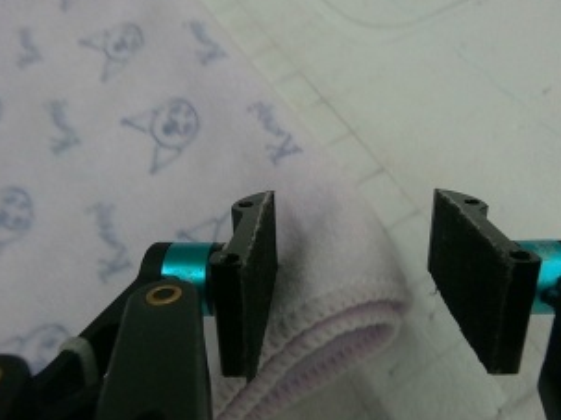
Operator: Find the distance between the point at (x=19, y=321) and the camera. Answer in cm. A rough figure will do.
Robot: I'd say 12 cm.
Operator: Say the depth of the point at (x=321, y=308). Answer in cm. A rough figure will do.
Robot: Around 8 cm.
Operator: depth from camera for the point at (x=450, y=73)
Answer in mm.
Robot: About 152 mm.
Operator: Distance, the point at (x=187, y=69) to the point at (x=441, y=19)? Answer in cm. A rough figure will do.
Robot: I'd say 11 cm.
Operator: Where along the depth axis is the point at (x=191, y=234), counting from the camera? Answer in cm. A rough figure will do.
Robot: It's roughly 13 cm from the lens.
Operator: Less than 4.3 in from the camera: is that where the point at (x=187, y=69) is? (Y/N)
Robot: N
